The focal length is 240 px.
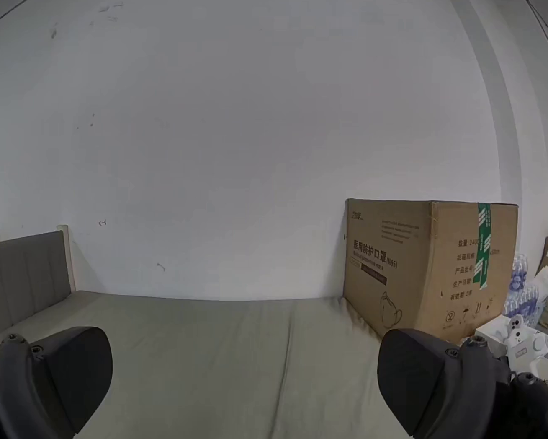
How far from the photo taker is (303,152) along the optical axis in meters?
1.102

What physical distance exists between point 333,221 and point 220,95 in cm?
82.4

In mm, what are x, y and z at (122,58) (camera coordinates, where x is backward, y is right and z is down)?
(-952, -826, -920)

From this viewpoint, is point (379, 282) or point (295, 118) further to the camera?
point (295, 118)

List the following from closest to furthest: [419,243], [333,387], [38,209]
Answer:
[333,387]
[419,243]
[38,209]

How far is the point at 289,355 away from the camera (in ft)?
2.223

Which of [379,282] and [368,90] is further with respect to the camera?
[368,90]

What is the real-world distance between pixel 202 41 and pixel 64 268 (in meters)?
1.450

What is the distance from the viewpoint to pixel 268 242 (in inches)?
44.07

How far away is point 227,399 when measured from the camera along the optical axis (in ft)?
1.548

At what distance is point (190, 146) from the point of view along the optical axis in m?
1.044

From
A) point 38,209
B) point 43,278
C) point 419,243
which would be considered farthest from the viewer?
point 38,209

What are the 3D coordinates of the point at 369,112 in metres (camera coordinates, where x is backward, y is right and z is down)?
(-1.114, 0.511, -0.552)

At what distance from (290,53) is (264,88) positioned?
261mm

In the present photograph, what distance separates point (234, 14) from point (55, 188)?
1446 millimetres

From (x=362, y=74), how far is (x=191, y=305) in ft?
4.853

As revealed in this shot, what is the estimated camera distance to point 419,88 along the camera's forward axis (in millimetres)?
1127

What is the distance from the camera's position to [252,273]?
112.3 centimetres

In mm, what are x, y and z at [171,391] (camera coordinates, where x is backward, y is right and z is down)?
(-468, -248, 446)

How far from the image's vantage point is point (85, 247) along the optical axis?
3.328 feet

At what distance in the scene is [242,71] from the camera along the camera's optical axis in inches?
40.76

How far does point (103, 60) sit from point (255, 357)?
5.514 feet

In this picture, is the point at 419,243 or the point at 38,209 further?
the point at 38,209
